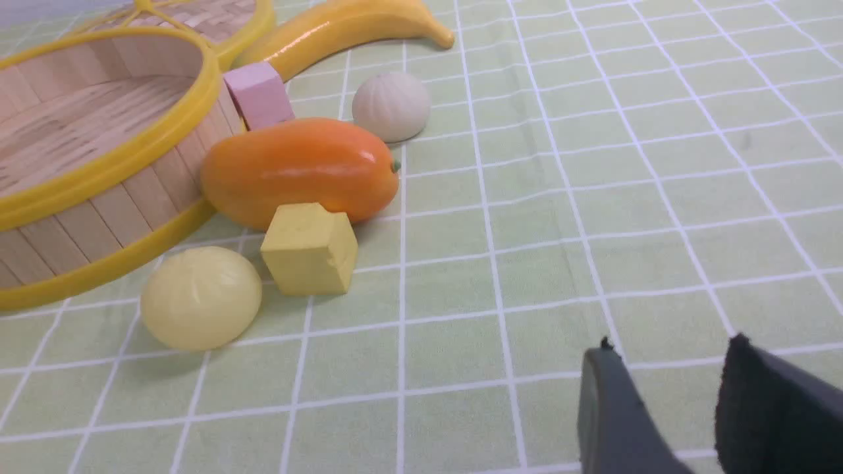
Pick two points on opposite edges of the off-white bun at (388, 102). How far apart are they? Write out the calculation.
Actual size ≈ 5.1 cm
Opposite edges: (361, 85), (425, 125)
Apparent size = √((425 - 361)² + (125 - 85)²) = 75 px
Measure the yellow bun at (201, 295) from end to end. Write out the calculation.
Actual size ≈ 5.1 cm
Opposite edges: (201, 247), (201, 349)
Apparent size = 349 - 247 = 102 px
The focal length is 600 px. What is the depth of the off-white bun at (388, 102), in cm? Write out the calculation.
Distance = focal length · actual size / apparent size = 600 · 5.1 / 75 = 40.8 cm
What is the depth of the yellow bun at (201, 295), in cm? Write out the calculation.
Distance = focal length · actual size / apparent size = 600 · 5.1 / 102 = 30.0 cm
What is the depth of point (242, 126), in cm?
41.7
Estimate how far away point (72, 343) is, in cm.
32.0
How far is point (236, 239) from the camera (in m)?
0.366
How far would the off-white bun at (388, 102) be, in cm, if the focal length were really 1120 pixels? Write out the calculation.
Distance = focal length · actual size / apparent size = 1120 · 5.1 / 75 = 76.2 cm
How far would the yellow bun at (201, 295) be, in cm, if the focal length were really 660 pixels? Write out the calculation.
Distance = focal length · actual size / apparent size = 660 · 5.1 / 102 = 33.0 cm
